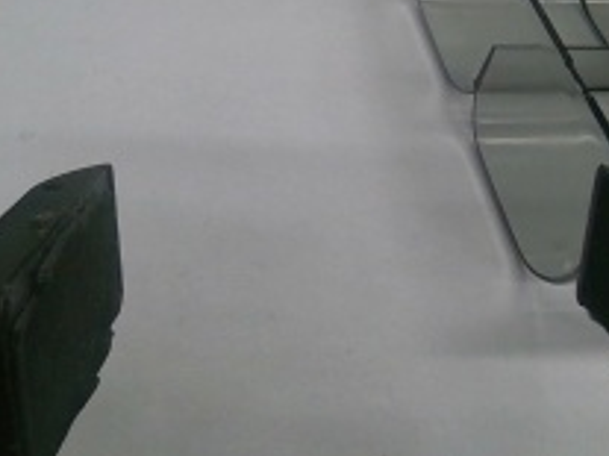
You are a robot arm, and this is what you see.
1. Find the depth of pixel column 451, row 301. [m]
Its depth is about 0.150 metres.
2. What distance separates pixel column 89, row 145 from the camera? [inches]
6.3 inches or so.
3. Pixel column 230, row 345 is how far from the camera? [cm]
Around 13.5 centimetres.
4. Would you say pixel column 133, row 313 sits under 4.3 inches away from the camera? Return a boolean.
False
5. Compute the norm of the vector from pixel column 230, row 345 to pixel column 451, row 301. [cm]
That's roughly 5.2 centimetres.
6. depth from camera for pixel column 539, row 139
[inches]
The camera is 5.7 inches from pixel column 539, row 139.
